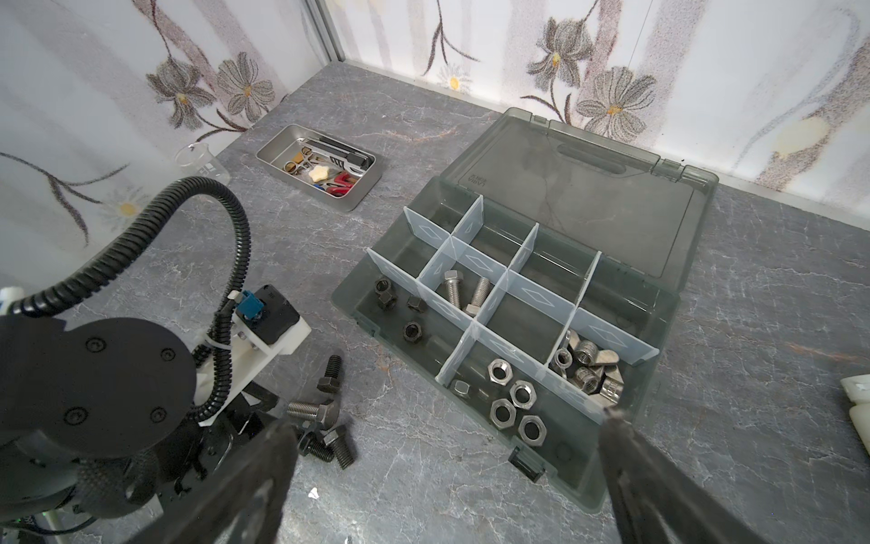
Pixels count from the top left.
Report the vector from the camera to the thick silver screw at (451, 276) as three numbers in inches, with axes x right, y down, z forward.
[0.5, 0.5, 13.9]
